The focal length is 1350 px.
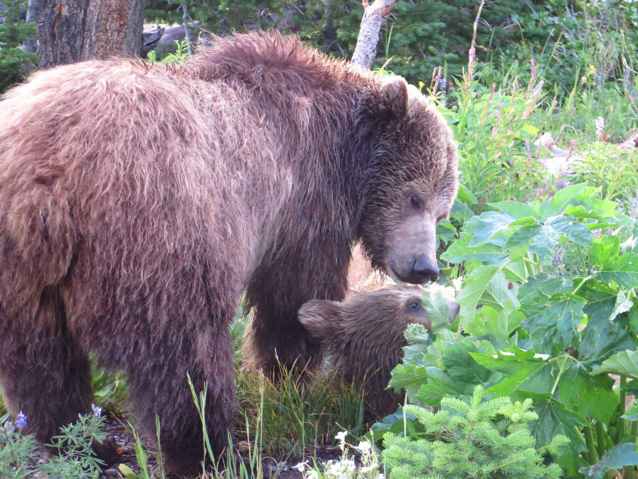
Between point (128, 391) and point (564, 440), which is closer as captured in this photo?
point (564, 440)

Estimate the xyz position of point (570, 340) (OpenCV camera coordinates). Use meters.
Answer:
(0.82, 0.33, 4.42)

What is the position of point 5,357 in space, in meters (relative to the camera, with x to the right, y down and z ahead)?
(-1.30, 0.49, 5.60)

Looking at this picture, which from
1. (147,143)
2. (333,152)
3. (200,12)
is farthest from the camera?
(200,12)

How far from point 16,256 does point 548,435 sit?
6.94 feet

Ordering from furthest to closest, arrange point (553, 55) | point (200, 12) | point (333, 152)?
point (553, 55) → point (200, 12) → point (333, 152)

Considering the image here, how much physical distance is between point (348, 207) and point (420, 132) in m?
0.76

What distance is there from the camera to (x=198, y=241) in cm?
558

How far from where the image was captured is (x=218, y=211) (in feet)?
19.3

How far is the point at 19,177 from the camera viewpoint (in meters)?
5.15

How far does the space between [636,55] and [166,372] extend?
49.5ft

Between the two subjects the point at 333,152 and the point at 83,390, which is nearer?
the point at 83,390

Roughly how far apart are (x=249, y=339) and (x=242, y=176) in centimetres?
266

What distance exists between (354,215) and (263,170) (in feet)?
4.92

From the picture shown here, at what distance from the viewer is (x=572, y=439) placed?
4640mm

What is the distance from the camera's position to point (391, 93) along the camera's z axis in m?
7.97

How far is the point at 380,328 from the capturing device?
26.8 feet

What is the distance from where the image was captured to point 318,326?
26.7 feet

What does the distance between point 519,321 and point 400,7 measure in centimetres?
1163

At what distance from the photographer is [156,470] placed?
6432mm

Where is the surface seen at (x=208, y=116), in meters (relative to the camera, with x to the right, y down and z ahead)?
(-0.52, -0.58, 6.38)

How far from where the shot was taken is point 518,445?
4074mm

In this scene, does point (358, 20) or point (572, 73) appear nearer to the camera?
point (358, 20)
